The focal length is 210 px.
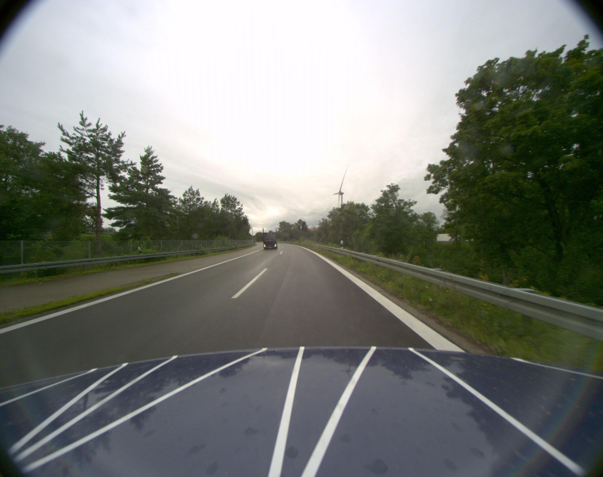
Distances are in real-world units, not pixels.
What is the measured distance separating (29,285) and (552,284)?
20.5 meters

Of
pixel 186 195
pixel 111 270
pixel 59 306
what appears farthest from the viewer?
pixel 186 195

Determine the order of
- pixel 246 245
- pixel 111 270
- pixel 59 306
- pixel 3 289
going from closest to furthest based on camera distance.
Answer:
pixel 59 306
pixel 3 289
pixel 111 270
pixel 246 245

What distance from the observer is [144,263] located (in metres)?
16.0

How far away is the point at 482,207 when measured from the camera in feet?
30.6

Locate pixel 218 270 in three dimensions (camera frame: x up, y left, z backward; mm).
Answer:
(-1757, 4975, -12530)

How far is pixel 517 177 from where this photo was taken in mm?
6503

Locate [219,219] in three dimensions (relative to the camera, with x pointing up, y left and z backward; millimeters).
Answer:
(4198, 16550, -42117)

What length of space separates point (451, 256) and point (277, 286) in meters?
44.9

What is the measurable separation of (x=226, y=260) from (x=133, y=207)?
13927 millimetres

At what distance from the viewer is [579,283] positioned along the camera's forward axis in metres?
6.61

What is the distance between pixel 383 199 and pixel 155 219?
2972 cm

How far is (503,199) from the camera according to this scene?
830cm

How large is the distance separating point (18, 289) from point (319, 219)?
73795 mm

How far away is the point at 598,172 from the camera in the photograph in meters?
6.46

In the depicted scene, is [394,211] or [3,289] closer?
[3,289]

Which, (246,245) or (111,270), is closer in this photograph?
(111,270)

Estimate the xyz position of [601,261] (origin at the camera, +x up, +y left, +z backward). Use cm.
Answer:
(-69, -986, -699)

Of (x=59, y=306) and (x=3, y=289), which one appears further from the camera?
(x=3, y=289)

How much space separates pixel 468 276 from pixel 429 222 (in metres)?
35.5

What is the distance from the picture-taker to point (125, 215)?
779 inches

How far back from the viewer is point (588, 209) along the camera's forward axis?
679cm

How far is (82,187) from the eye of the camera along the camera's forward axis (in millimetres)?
16119
